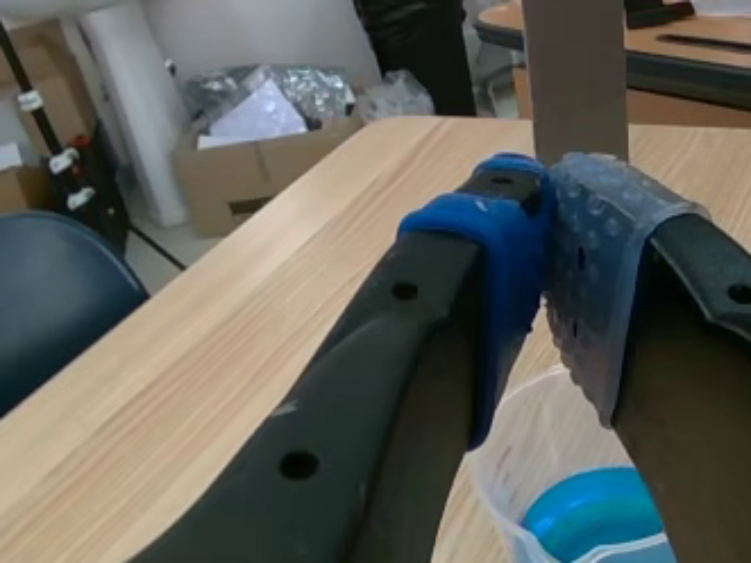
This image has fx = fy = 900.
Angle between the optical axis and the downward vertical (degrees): 58
